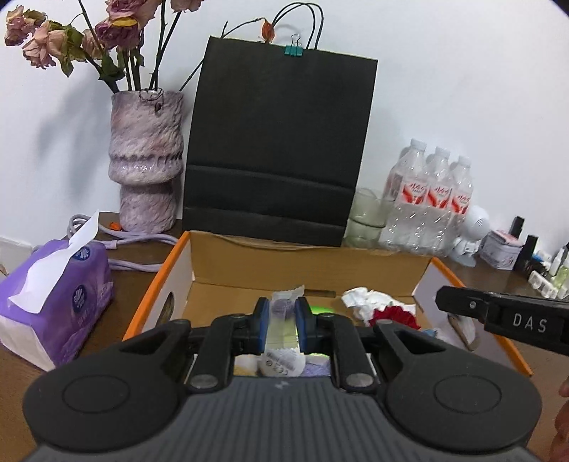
Tell me the distance from the camera to the spot at column 494, row 258.
1: 1068 mm
2: 747 mm
3: 366 mm
4: 523 mm
=> 4
What's the camera's distance to the spot at column 482, row 254?
1: 1131 mm
2: 284 mm
3: 567 mm
4: 2255 mm
=> 3
Please report the distance between the lens and the spot at column 163, row 204.
1: 831 mm
2: 421 mm
3: 213 mm
4: 1640 mm
=> 2
Give me the difference in range between the spot at column 85, row 166 and the spot at column 303, row 252, the first being farther.
1: 556 mm
2: 150 mm
3: 78 mm
4: 288 mm
=> 2
Find the depth of the spot at column 463, row 193.
1: 460 mm
2: 161 mm
3: 272 mm
=> 1
Estimate depth: the spot at column 178, row 436.
1: 38 mm
2: 83 mm
=> 1
In three-dimensional space, how far apart are the spot at column 494, row 258 and the spot at column 163, row 204?
1: 438 mm
2: 1313 mm
3: 2273 mm
4: 759 mm
=> 4
